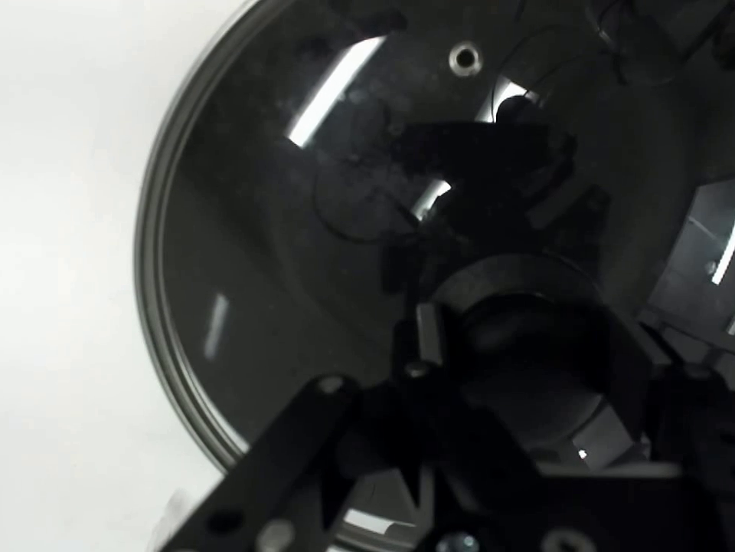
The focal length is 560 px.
(1) With the spot at pixel (295, 469) as zero, what's the depth of the spot at pixel (68, 198), in centimeters?
Solution: around 24.4 cm
(2) With the spot at pixel (308, 511) as zero, what's the depth of the spot at pixel (11, 319), in centimeters?
Solution: around 28.7 cm
(3) What's the camera's distance to the spot at pixel (21, 30), in centimeters?
Solution: around 30.7 cm
(4) I want to know how far the spot at pixel (193, 43) is from the camera. Report lengths in centimeters.
Solution: around 29.6 cm
(5) Give the 3D distance separating the spot at pixel (295, 469) and the spot at pixel (29, 30). Report lengths in centimeters.
Solution: around 30.9 cm
(6) At what distance from the camera does the spot at pixel (29, 30) appear, in centimeters?
Solution: around 30.6 cm
(7) How far apart, point to point, are the spot at pixel (68, 198) and the spot at pixel (308, 511), in centimeters?
Solution: around 30.5 cm
(8) need distance the spot at pixel (193, 43) to the spot at pixel (21, 30)
Report lengths in centimeters.
Solution: around 9.0 cm
